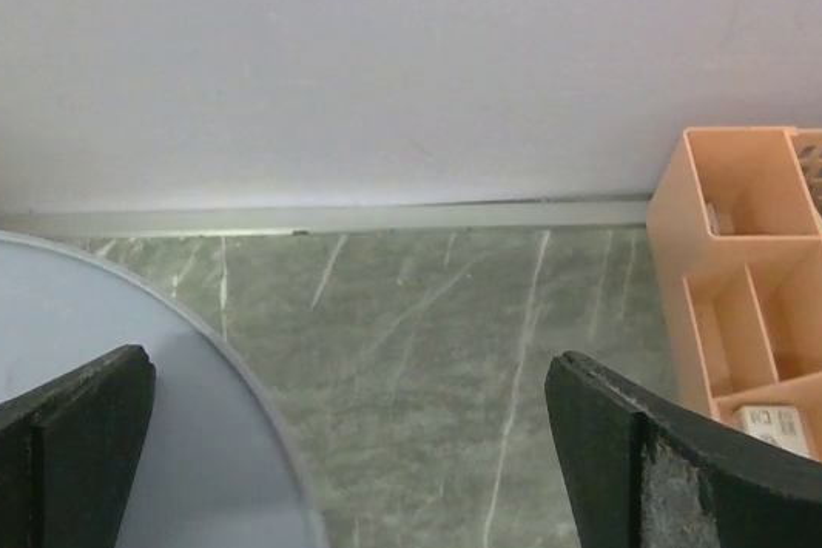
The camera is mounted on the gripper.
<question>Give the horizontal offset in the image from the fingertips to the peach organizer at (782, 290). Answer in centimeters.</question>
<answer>Maybe 25.6 cm to the right.</answer>
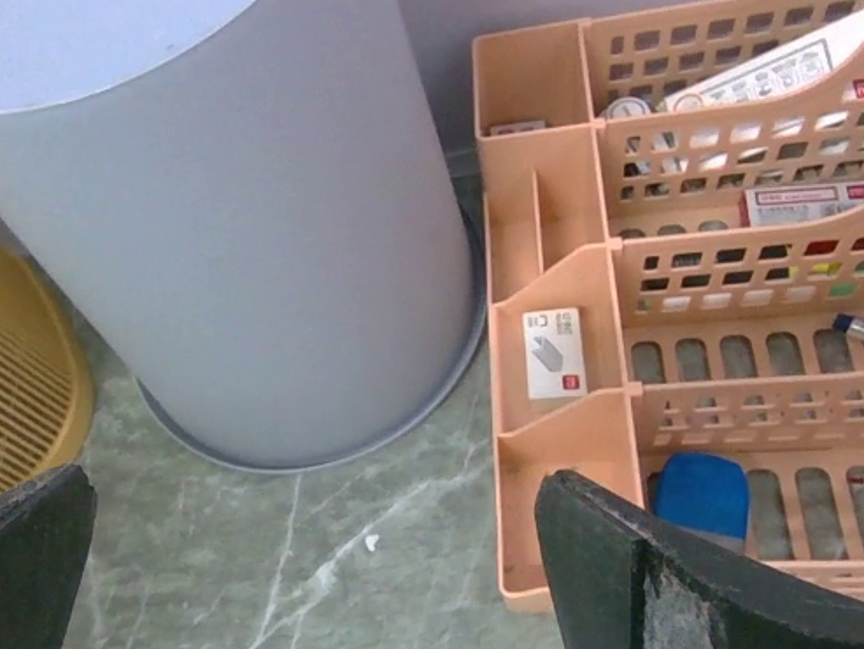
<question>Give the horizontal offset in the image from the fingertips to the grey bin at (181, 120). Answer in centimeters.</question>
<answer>Maybe 4.8 cm to the left.</answer>
